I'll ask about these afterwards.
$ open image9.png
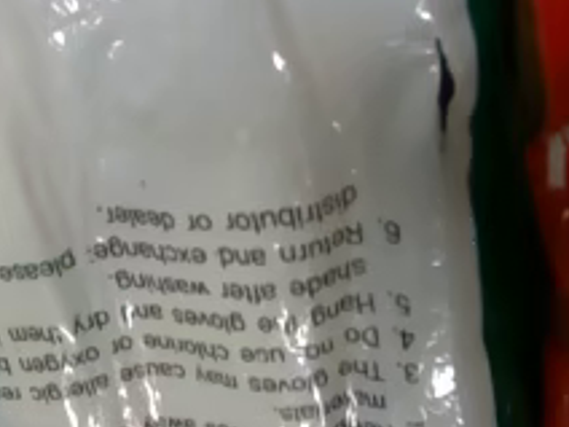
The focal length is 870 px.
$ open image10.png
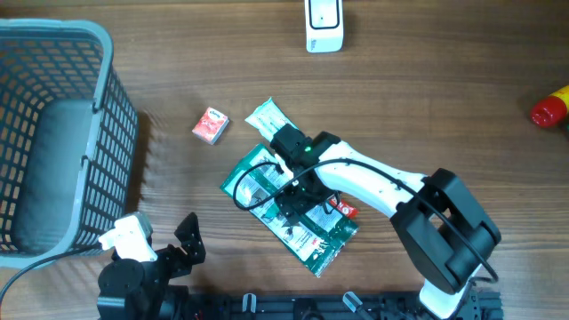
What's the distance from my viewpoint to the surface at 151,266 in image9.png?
8.3 centimeters
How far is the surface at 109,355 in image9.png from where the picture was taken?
8.9 centimeters
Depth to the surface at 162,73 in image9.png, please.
7.4 centimeters
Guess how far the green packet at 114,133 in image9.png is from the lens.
7.7 centimeters
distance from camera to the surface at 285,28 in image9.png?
7.3 centimeters
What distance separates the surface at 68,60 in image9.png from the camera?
7.4 centimeters
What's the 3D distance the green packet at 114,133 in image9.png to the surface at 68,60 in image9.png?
0.8 centimeters
